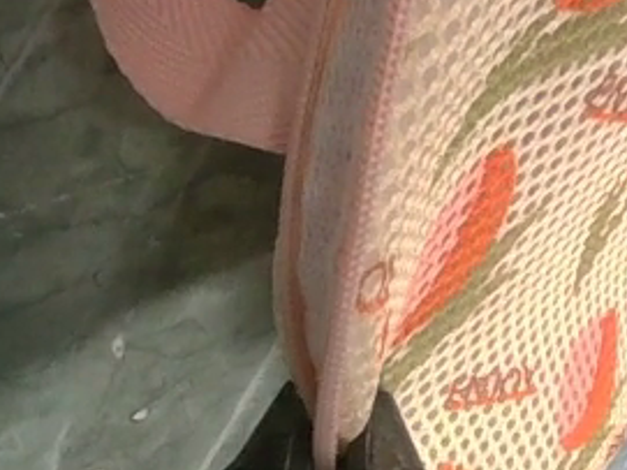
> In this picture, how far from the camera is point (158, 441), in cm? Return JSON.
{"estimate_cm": 18.1}
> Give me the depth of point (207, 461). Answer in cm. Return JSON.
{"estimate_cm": 19.4}
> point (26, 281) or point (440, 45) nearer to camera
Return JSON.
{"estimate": "point (440, 45)"}
